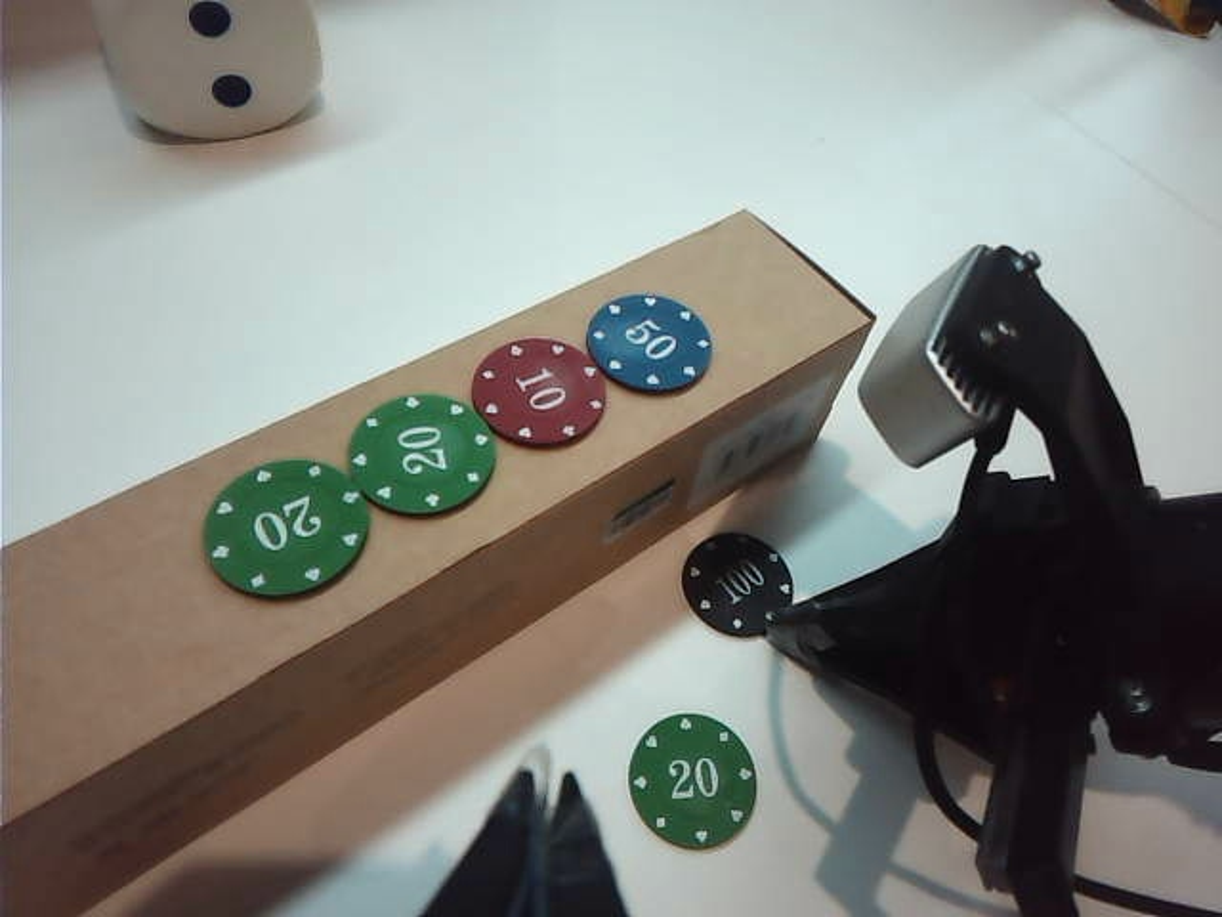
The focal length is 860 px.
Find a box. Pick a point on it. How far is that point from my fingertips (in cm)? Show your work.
Where the fingertips would meet: at (542, 808), depth ≈ 9.5 cm
Box: at (134, 639), depth ≈ 19.9 cm
Forward = object depth - fingertip depth = 19.9 - 9.5 = 10.4 cm
Right of the fingertips ≈ -10.3 cm
Down from the fingertips ≈ 0.3 cm
Straight-line distance = √(forward² + right² + down²) = √(10.4² + (-10.3)² + 0.3²) = 14.6 cm
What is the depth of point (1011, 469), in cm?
34.6
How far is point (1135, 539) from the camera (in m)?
0.202
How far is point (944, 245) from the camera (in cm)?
41.6
